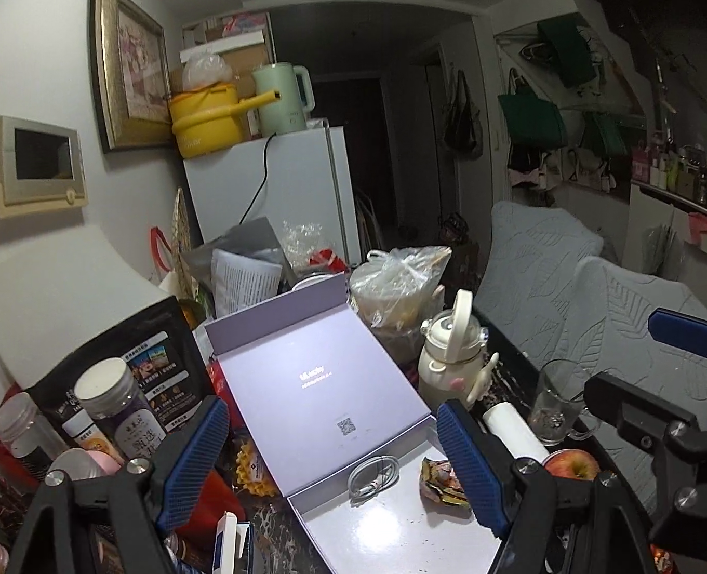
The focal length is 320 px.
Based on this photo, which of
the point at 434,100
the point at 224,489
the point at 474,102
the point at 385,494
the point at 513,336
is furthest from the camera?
the point at 434,100

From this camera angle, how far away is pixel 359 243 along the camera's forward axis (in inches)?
42.81

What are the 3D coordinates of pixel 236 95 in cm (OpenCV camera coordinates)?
(-34.3, -59.9, 80.4)

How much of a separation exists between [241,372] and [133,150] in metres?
0.69

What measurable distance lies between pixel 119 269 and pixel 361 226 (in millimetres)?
788

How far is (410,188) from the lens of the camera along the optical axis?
3588 mm

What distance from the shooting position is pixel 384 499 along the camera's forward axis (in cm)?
34.0

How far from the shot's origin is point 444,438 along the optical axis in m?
0.10

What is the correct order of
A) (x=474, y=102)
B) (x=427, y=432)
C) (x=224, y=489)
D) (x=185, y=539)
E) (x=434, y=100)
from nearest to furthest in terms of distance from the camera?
(x=185, y=539)
(x=224, y=489)
(x=427, y=432)
(x=474, y=102)
(x=434, y=100)

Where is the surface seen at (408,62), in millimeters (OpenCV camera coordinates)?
(593, -2268, 2603)

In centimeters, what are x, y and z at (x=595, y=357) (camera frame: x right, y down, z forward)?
(46.5, 12.0, 46.8)

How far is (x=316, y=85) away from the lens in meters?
3.19

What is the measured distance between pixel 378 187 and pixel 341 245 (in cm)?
295.8

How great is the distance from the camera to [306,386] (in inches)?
16.03

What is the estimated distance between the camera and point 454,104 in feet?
6.40

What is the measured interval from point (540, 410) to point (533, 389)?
5.43 inches

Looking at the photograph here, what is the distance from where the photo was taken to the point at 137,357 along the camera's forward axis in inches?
11.70

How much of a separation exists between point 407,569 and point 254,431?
0.26 m

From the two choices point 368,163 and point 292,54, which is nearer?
point 292,54

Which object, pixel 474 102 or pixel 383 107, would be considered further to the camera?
pixel 383 107

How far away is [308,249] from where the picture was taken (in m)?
0.74

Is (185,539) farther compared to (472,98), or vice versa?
(472,98)

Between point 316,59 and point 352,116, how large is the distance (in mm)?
964
